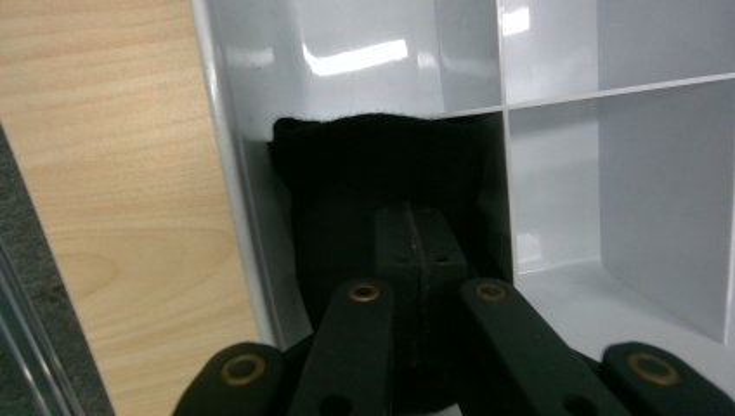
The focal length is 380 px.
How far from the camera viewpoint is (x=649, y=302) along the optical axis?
0.13 meters

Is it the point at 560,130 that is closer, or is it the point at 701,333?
the point at 701,333

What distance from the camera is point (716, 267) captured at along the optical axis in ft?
0.35

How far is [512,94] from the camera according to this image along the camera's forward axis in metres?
0.15

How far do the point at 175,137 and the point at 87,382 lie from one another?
3.338 feet

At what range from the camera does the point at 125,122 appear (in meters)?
0.14

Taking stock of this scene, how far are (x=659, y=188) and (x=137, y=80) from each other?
0.18 metres

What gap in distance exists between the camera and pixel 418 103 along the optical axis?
0.14 metres

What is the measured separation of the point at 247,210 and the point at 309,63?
8.6 centimetres

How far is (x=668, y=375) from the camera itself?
0.05 metres

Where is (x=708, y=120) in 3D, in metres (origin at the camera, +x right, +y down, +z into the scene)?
(0.094, -0.024, 0.103)

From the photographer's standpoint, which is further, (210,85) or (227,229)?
(227,229)

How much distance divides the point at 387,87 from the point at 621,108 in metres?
0.09

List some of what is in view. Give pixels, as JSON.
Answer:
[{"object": "black cloth", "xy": [347, 163]}]

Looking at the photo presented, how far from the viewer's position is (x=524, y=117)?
0.15 m

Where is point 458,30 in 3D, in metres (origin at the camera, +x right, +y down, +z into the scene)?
(0.028, -0.056, 0.118)

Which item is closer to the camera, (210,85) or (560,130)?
(210,85)

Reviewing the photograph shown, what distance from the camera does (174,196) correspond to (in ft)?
0.48
